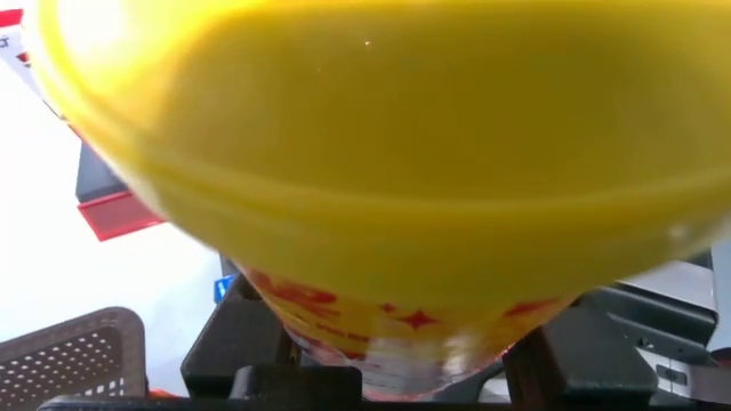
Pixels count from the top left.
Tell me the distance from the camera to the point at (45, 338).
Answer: About 0.322 m from the camera.
